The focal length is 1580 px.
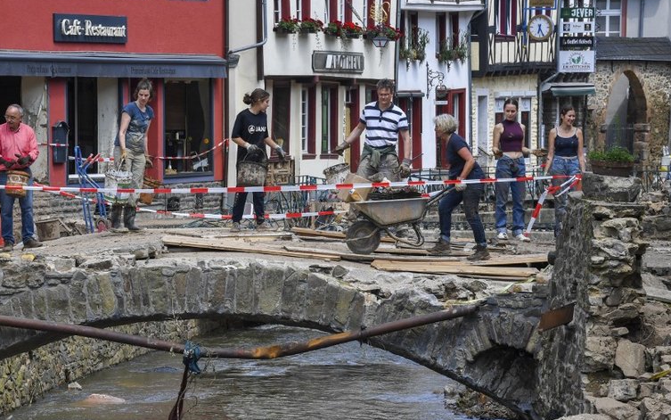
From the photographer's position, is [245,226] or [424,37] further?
[424,37]

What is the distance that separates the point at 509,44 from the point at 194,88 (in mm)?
16473

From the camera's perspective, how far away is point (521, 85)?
48.6m

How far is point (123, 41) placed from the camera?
101 feet

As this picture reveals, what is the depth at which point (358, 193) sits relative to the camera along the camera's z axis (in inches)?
603

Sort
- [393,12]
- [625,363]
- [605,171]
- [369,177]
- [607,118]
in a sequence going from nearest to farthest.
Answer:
[625,363] → [369,177] → [605,171] → [393,12] → [607,118]

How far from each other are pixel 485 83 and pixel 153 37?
688 inches

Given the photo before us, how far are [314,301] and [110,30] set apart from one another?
16812 millimetres

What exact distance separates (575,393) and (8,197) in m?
7.17

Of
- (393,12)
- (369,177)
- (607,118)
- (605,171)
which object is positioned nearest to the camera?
(369,177)

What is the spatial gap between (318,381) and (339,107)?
1734 centimetres

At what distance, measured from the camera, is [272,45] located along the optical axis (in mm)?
34716

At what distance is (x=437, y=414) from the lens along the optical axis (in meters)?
19.5

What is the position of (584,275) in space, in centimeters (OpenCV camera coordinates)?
(199, 52, 1267)

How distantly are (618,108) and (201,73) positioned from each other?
78.5ft

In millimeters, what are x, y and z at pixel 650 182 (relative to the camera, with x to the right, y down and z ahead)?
(6382, -558, 32062)

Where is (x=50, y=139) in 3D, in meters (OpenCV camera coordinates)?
(-5.20, -1.28, 28.70)

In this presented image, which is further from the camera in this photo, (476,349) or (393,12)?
(393,12)

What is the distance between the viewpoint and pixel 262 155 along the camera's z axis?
1783 centimetres

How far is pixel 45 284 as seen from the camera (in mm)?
14745

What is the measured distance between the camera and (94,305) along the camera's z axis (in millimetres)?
14742

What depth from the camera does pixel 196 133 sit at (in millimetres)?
33352

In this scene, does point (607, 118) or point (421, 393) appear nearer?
point (421, 393)
